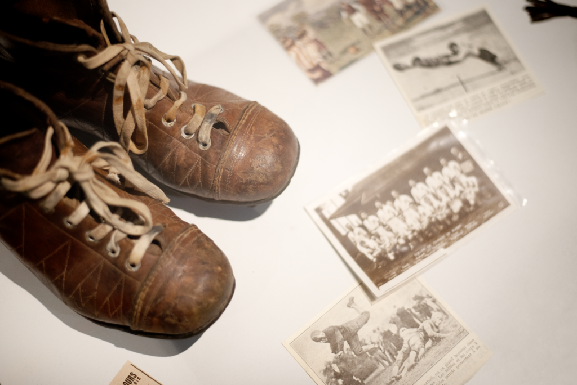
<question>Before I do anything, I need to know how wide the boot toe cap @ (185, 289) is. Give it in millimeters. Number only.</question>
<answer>74</answer>
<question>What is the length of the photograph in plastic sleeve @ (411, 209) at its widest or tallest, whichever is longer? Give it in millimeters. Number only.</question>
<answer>166</answer>
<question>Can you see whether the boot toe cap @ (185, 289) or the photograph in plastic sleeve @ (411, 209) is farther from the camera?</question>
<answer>photograph in plastic sleeve</answer>
